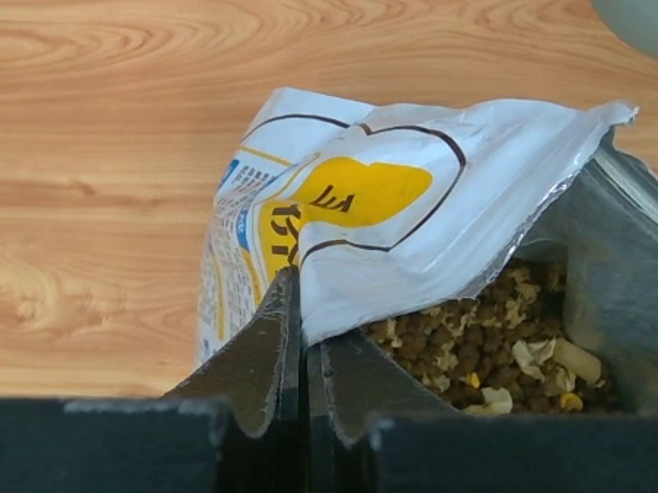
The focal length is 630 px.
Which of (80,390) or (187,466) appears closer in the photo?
(187,466)

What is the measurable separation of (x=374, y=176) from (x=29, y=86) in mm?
419

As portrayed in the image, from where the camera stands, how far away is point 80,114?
46.0 centimetres

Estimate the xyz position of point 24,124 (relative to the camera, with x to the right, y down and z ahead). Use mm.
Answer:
(-233, -93, 468)

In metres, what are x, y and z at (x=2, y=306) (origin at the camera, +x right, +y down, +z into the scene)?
(-0.247, 0.045, 0.468)

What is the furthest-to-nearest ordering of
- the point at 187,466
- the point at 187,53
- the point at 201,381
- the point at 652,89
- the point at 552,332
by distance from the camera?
the point at 187,53 > the point at 652,89 > the point at 552,332 > the point at 201,381 > the point at 187,466

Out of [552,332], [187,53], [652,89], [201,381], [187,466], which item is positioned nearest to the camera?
[187,466]

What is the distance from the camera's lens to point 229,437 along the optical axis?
35 millimetres

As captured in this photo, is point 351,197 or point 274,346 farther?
point 351,197

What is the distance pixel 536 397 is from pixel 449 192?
0.194 metres

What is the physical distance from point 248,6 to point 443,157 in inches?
13.82

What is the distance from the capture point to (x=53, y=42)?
46.5cm

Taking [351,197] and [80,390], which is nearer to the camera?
[351,197]

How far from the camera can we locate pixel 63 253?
0.460m

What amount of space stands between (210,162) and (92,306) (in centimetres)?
13.6

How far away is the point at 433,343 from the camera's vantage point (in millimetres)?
291

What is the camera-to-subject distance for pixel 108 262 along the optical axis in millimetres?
453

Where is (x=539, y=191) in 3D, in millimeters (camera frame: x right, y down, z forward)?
(39, -10, 116)

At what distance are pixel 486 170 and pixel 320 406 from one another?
0.216ft

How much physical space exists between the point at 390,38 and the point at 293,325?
349 millimetres

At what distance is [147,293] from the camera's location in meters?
0.448

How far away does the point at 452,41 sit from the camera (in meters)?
0.415

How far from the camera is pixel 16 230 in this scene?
46.7 cm
